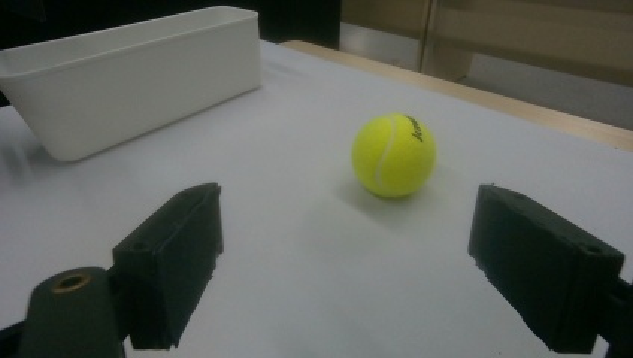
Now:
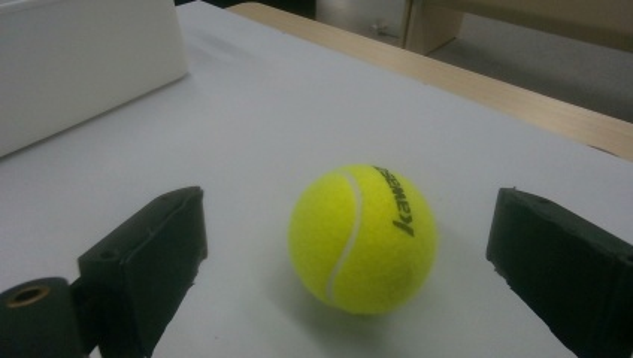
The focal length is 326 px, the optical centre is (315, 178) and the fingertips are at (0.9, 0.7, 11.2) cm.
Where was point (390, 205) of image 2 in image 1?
[409, 126]
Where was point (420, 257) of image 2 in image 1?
[426, 154]
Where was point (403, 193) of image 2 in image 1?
[417, 123]
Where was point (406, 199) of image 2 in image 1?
[419, 125]
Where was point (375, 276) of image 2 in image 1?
[402, 163]
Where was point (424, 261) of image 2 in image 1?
[429, 157]
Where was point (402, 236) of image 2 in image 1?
[416, 141]
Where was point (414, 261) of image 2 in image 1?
[423, 156]
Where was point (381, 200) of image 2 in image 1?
[405, 124]
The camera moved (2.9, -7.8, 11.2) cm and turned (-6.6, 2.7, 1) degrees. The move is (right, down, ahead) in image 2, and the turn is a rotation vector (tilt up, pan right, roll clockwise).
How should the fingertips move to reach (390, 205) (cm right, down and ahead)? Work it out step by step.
In image 1: (409, 126)
Lens distortion: small
With the camera's turn undone = (409, 126) rotated by (6.6, -2.7, -1) degrees = (393, 86)
Disparity in y = 86 - 205 = -119 px
Pixels from centre = 86 - 178 = -92 px
Depth = (focal length * move down - pixels from centre * move ahead) / disparity = (326 * (-7.8) - (-92) * 11.2) / (-119) = (-2542.8 - (-1030.4)) / (-119) = -1512.4 / (-119) = 12.7 cm
Right of the camera = (x - centre x) * depth / focal length = (390 - 315) * 12.7 / 326 = 2.9 cm
Down from the camera = (y - centre y) * depth / focal length = (205 - 178) * 12.7 / 326 = 1.1 cm
From the fingertips = (right, down, depth) - fingertips = (2.9, 1.1, 12.7) - (0.9, 0.7, 11.2) = (2.0, 0.4, 1.5) cm
Would the fingertips close on that exact spot? maybe
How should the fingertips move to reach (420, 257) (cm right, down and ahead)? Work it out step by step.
In image 1: (426, 154)
Lens distortion: small
With the camera's turn undone = (426, 154) rotated by (6.6, -2.7, -1) degrees = (410, 115)
Disparity in y = 115 - 257 = -142 px
Pixels from centre = 115 - 178 = -63 px
Depth = (focal length * move down - pixels from centre * move ahead) / disparity = (326 * (-7.8) - (-63) * 11.2) / (-142) = (-2542.8 - (-705.6)) / (-142) = -1837.2 / (-142) = 12.9 cm
Right of the camera = (x - centre x) * depth / focal length = (420 - 315) * 12.9 / 326 = 4.2 cm
Down from the camera = (y - centre y) * depth / focal length = (257 - 178) * 12.9 / 326 = 3.1 cm
From the fingertips = (right, down, depth) - fingertips = (4.2, 3.1, 12.9) - (0.9, 0.7, 11.2) = (3.3, 2.4, 1.7) cm
Would the fingertips close on that exact spot? no
